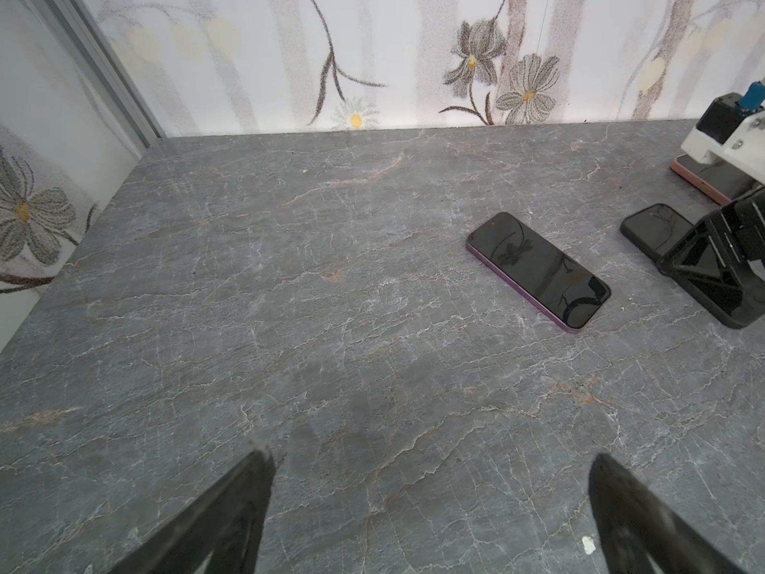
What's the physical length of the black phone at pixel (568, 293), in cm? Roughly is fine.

14

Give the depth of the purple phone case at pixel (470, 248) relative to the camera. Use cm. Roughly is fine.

35

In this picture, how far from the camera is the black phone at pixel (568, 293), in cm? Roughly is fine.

31

